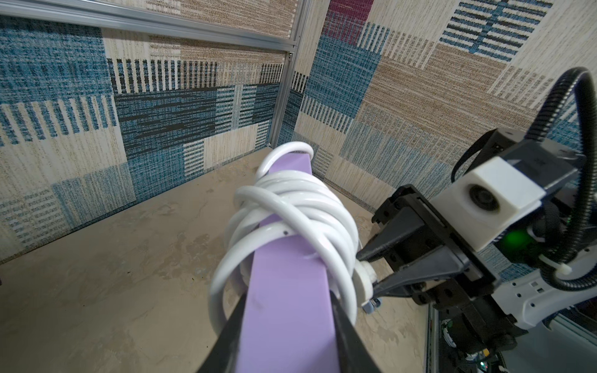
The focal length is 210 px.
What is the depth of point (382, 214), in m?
0.24
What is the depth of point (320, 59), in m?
0.71
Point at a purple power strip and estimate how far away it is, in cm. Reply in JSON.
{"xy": [287, 330], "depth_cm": 6.9}
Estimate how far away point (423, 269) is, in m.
0.17
